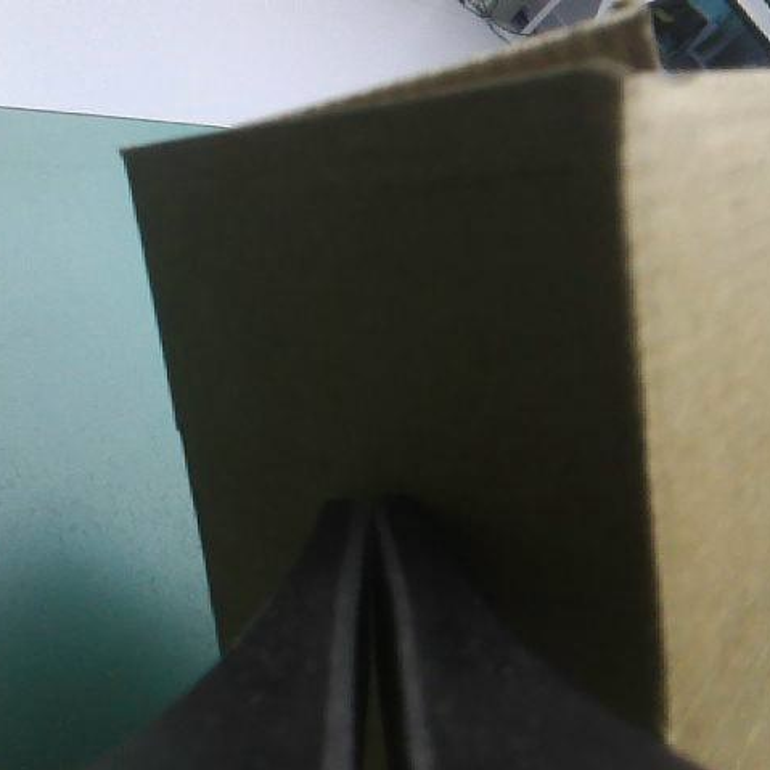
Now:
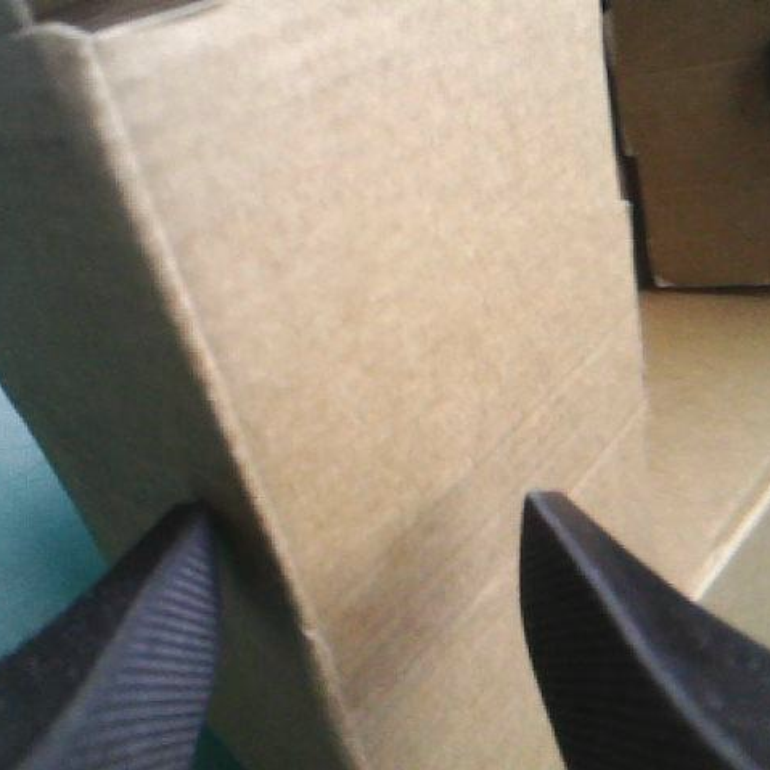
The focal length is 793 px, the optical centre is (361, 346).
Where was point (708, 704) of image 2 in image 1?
on the gripper
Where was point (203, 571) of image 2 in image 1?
on the gripper
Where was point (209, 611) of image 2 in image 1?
on the gripper
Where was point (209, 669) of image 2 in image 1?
on the gripper
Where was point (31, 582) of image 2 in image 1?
out of view
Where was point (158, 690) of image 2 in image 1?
on the gripper
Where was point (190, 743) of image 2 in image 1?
on the gripper
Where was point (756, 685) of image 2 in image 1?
on the gripper
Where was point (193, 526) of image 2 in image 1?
on the gripper
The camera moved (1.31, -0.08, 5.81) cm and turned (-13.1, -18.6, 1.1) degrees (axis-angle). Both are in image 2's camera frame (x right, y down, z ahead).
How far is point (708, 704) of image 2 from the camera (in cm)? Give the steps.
Match in image 1: it moves with the camera, so can't triangulate
Estimated depth ≈ 6.6 cm
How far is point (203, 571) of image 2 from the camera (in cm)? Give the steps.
Match in image 1: it moves with the camera, so can't triangulate
Estimated depth ≈ 10.7 cm
